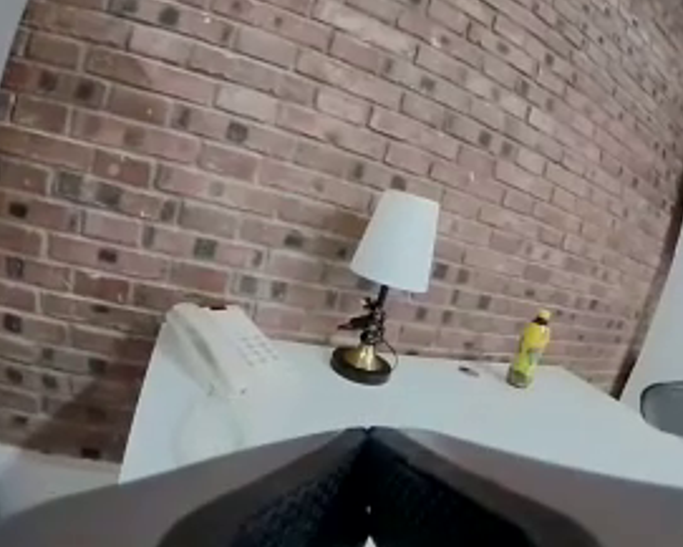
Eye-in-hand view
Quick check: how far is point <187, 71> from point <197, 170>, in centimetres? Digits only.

18.5

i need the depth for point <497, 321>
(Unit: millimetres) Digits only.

1053

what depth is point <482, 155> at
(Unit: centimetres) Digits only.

88.0

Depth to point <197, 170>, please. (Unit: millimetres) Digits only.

683

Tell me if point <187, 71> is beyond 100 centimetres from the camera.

Nope

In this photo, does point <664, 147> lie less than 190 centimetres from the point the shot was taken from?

Yep

